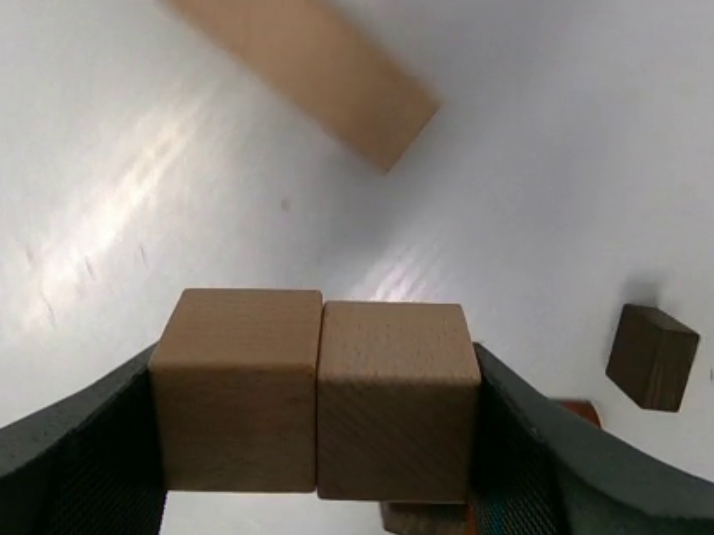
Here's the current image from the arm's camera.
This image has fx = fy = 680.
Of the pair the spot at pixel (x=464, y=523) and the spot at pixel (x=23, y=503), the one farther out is the spot at pixel (x=464, y=523).
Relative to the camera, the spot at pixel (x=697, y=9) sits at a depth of 228 millimetres.
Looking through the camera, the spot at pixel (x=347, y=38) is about 208 millimetres away.
